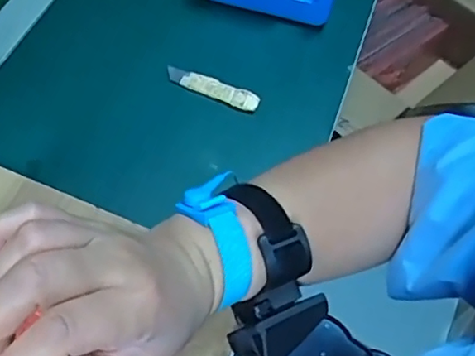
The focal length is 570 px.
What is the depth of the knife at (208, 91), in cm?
51.2
